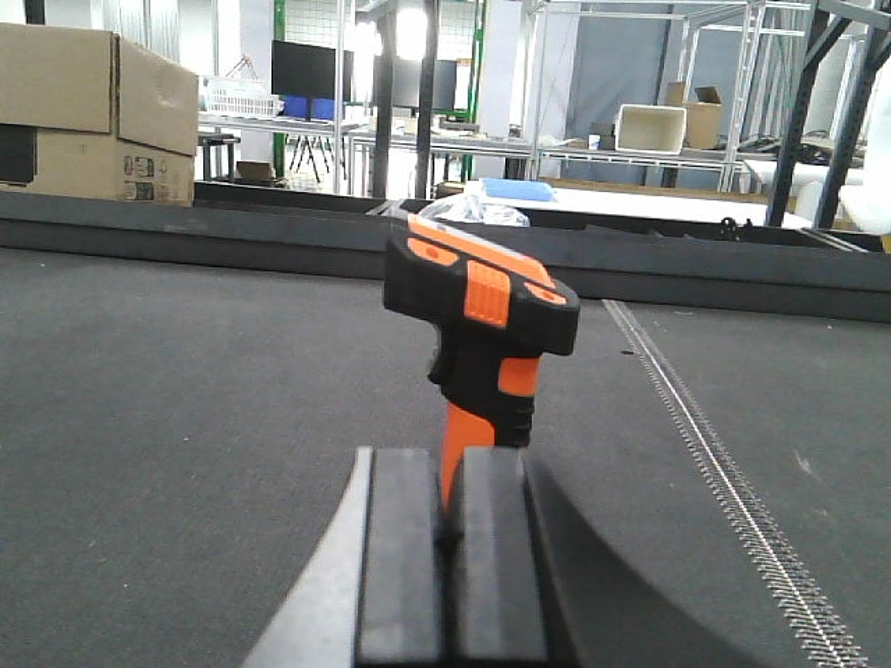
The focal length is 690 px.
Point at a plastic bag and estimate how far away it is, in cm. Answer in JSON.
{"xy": [462, 208], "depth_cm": 170.1}
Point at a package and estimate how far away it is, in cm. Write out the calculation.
Position in the image: (100, 114)
Opposite edges: (89, 196), (102, 32)
Apparent span = √((102 - 89)² + (196 - 32)²) = 165 px
Physical span ≈ 21.9 cm
Depth = focal length × physical span / apparent span = 690 × 21.9 / 165 = 91.6 cm
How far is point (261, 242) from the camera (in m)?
0.93
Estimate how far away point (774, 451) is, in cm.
53.4
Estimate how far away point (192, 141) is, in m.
1.19
